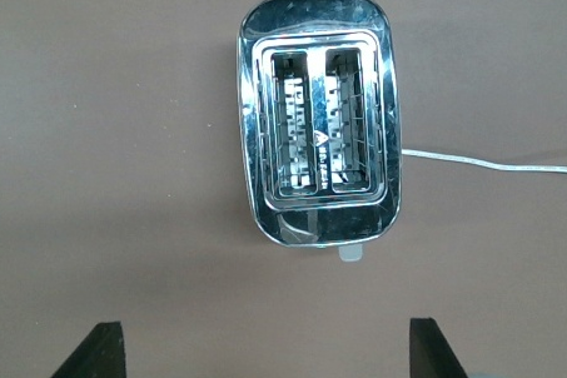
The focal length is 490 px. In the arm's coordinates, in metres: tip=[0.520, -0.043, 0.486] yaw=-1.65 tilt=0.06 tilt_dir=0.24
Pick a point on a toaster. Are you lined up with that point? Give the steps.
Toaster: at (321, 135)
Going straight down, the gripper lands at: (291, 194)
Gap right in the picture ≈ 0.030 m
Gap up in the picture ≈ 0.057 m
Picture right, in the arm's axes = (cos(yaw), sin(yaw)) = (cos(-1.65), sin(-1.65)) = (-0.079, -0.997)
Picture up, in the arm's axes = (-sin(yaw), cos(yaw)) = (0.997, -0.079)
Move = gap right * picture right + gap up * picture up = 0.030 * (-0.079, -0.997) + 0.057 * (0.997, -0.079) = (0.054, -0.034) m
New position = tip + move = (0.520, -0.043) + (0.054, -0.034) = (0.574, -0.077) m
Length of the move = sqrt(0.054^2 + (-0.034)^2) = 0.064 m
Lined up (within 0.02 m)? 0.064 >= 0.02, so no
